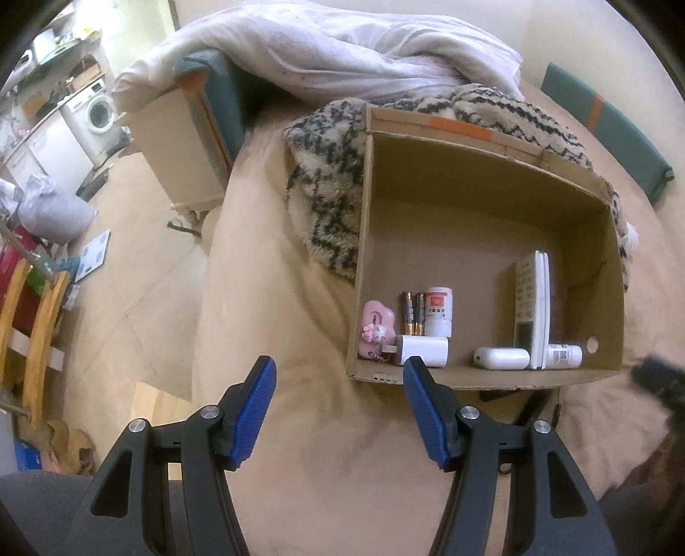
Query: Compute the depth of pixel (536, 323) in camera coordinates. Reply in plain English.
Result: Around 8.3 inches.
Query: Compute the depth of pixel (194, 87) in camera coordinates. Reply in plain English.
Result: Around 11.0 inches.
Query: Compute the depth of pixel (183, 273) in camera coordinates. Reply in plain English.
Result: Around 34.0 inches.
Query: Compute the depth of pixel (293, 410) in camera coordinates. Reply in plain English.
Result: Around 8.9 inches.
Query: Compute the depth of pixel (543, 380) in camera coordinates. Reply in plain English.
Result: Around 6.4 inches.
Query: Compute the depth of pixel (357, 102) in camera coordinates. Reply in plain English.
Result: Around 15.1 inches.
